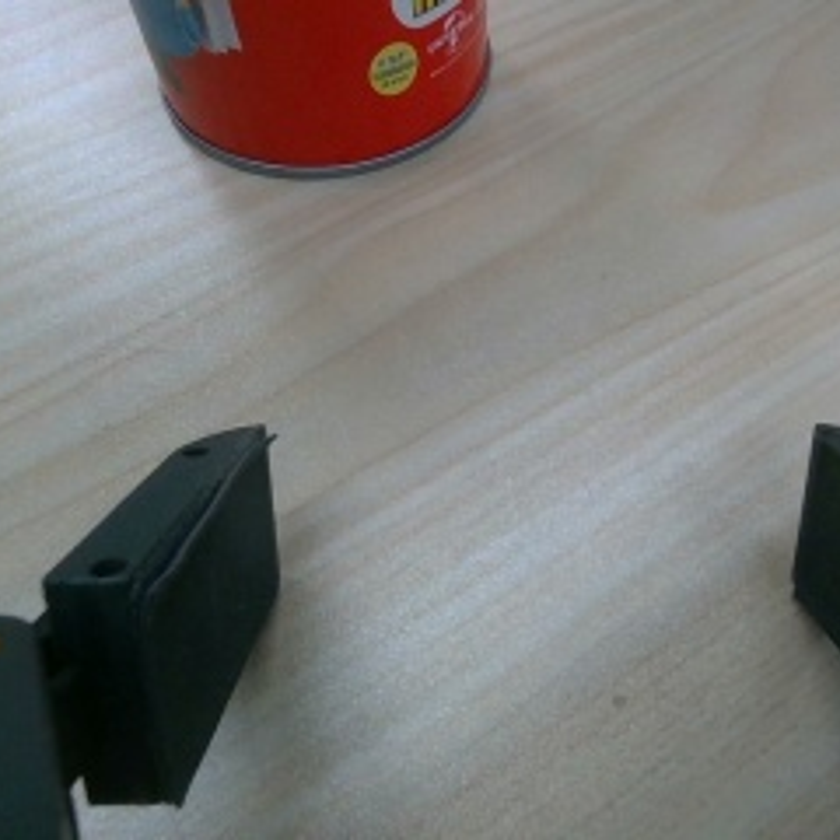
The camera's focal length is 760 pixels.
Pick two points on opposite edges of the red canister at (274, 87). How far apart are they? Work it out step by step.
Actual size ≈ 6.1 cm
Edges: (162, 87), (484, 87)
Size in the image = 484 − 162 = 322 px
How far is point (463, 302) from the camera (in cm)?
13.3
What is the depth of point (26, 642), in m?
0.06
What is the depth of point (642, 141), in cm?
15.3
